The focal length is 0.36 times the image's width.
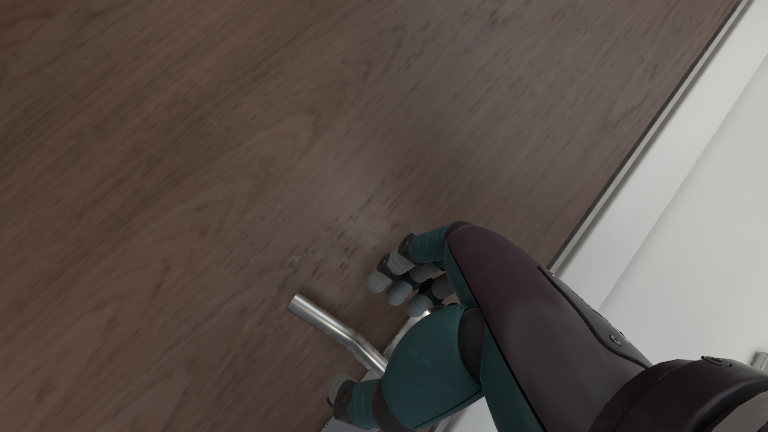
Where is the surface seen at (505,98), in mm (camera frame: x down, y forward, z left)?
(-131, 331, -136)

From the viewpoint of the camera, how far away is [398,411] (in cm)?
10.2

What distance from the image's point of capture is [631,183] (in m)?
0.324

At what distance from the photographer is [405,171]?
0.307 meters

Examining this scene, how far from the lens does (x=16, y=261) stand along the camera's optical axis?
0.839 ft

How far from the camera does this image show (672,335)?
321 millimetres

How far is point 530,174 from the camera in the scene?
324 millimetres

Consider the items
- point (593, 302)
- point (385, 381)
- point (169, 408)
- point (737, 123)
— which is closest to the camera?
point (385, 381)

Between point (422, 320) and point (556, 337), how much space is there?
4.3 cm

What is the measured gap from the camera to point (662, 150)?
0.332 m

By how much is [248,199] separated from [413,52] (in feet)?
0.765

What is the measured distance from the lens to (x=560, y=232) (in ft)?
1.053

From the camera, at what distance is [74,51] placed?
28.1 centimetres

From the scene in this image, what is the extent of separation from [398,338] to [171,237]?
0.758 feet

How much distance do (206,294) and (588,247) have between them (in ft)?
1.243

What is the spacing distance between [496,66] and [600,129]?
0.141 metres

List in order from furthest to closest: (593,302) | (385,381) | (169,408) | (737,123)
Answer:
1. (737,123)
2. (593,302)
3. (169,408)
4. (385,381)

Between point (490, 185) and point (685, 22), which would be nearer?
point (490, 185)

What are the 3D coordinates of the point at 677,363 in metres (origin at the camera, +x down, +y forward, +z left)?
(0.030, 0.061, -0.060)

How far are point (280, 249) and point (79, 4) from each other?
0.307 meters

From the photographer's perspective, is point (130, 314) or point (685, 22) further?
point (685, 22)

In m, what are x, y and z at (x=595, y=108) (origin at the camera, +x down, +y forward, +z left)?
(-0.125, 0.344, -0.245)

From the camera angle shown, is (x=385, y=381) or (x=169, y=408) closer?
(x=385, y=381)
